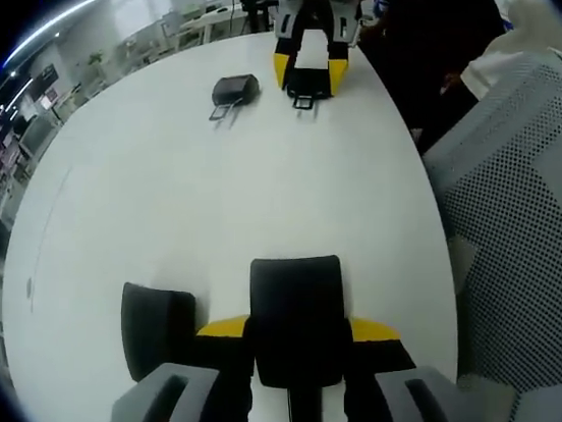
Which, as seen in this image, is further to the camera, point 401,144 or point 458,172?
point 401,144

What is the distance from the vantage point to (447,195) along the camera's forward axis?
0.15 m

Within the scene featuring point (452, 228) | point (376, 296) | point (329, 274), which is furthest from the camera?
point (452, 228)

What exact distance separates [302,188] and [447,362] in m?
0.18

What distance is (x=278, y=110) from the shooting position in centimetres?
22.2

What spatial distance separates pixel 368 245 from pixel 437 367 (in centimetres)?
10.7

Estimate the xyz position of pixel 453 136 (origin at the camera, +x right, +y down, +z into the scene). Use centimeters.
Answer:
(15.4, -7.0, 14.2)

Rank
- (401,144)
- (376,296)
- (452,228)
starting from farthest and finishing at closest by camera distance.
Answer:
(401,144)
(452,228)
(376,296)

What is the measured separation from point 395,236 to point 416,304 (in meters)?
0.05

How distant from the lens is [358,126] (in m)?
0.20

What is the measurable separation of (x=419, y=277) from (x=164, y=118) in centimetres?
33.4

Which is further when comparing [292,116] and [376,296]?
[292,116]

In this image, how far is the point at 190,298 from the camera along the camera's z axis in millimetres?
125

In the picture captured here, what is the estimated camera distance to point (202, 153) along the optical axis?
201 millimetres

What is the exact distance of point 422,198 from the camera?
0.15 meters

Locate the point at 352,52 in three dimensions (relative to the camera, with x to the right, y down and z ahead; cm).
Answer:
(12.9, -30.1, 31.4)

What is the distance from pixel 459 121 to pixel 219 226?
0.23 m

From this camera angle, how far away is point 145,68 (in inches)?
17.85

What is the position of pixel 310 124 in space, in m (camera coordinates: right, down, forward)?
(0.028, -0.087, 0.205)

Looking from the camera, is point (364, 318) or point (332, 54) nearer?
point (364, 318)

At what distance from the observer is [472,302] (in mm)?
107

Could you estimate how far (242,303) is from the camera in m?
0.13

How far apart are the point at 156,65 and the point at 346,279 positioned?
682 millimetres
